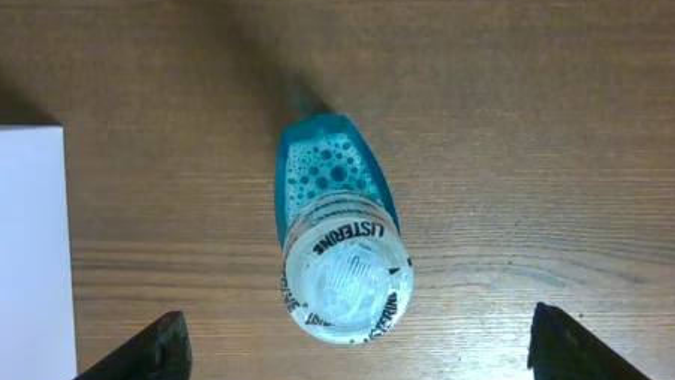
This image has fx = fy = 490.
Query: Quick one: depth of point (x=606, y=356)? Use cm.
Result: 7.3 centimeters
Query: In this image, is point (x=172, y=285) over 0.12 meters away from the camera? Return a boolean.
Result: true
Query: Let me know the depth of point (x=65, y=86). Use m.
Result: 0.273 meters
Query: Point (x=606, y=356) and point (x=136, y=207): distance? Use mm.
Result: 265 millimeters
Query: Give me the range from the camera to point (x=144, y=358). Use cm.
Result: 7.7 centimeters
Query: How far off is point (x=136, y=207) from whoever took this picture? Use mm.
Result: 286 millimeters
